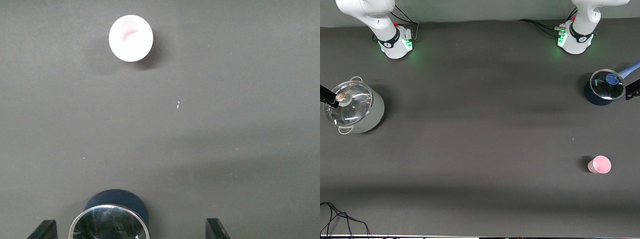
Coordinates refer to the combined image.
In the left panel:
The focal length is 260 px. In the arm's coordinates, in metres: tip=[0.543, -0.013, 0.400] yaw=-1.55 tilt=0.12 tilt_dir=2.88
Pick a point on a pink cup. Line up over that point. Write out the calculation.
Pink cup: pixel (130, 39)
Where the gripper would land: (149, 130)
Gap right in the picture ≈ -0.028 m
Gap up in the picture ≈ 0.182 m
Picture right, in the arm's axes = (cos(yaw), sin(yaw)) = (cos(-1.55), sin(-1.55)) = (0.021, -1.000)
Picture up, in the arm's axes = (-sin(yaw), cos(yaw)) = (1.000, 0.021)
Move = gap right × picture right + gap up × picture up = -0.028 × (0.021, -1.000) + 0.182 × (1.000, 0.021) = (0.181, 0.032) m
Target = tip + move = (0.543, -0.013) + (0.181, 0.032) = (0.724, 0.019) m
Distance to move = √(0.181² + 0.032²) = 0.184 m
Already lined up (within 0.02 m)? 0.184 ≥ 0.02, so no
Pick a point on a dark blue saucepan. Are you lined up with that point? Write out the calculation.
Dark blue saucepan: pixel (113, 232)
Where the gripper would land: (149, 130)
Gap right in the picture ≈ -0.082 m
Gap up in the picture ≈ -0.216 m
Picture right, in the arm's axes = (cos(yaw), sin(yaw)) = (cos(-1.55), sin(-1.55)) = (0.021, -1.000)
Picture up, in the arm's axes = (-sin(yaw), cos(yaw)) = (1.000, 0.021)
Move = gap right × picture right + gap up × picture up = -0.082 × (0.021, -1.000) + (-0.216) × (1.000, 0.021) = (-0.218, 0.077) m
Target = tip + move = (0.543, -0.013) + (-0.218, 0.077) = (0.325, 0.064) m
Distance to move = √((-0.218)² + 0.077²) = 0.231 m
Lined up (within 0.02 m)? 0.231 ≥ 0.02, so no
